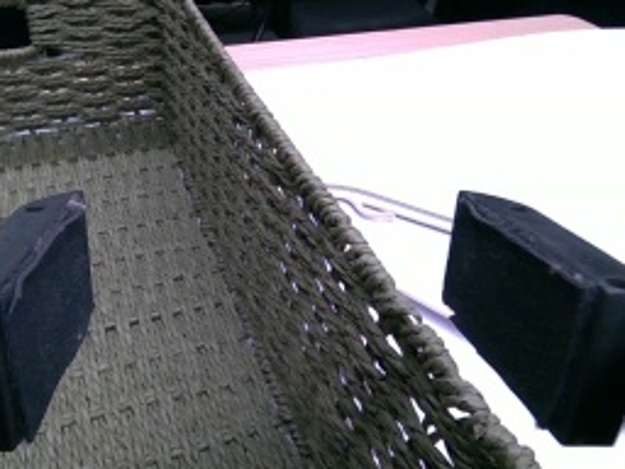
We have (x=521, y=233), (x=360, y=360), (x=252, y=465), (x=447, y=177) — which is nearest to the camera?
(x=521, y=233)

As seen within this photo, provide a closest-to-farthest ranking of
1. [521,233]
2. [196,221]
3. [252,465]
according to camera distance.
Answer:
[521,233]
[252,465]
[196,221]

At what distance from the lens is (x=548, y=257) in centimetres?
8.7

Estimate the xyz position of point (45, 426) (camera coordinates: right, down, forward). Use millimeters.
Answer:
(-116, 84, 217)

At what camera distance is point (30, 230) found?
0.09m

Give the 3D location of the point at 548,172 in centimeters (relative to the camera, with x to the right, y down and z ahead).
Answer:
(17.9, -4.8, 43.5)

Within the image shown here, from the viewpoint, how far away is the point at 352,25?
108.6 cm

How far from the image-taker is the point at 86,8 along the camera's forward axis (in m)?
0.32

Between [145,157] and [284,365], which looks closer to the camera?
[284,365]

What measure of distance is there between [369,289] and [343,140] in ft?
0.92

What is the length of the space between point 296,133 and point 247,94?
7.92 inches

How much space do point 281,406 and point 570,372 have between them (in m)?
0.18

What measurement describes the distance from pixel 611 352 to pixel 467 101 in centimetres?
45.3

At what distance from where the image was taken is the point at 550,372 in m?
0.09

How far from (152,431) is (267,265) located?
0.09 metres

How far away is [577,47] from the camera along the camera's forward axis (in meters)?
0.64

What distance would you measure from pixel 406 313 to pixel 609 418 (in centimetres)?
6.5

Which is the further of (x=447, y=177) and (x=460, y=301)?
(x=447, y=177)

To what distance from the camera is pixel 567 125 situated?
496 mm

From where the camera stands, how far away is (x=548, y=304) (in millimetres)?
86

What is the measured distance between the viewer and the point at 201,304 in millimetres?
278

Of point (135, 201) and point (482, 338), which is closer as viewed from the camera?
point (482, 338)

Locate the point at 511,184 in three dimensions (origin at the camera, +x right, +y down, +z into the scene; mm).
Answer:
(145, -37, 415)
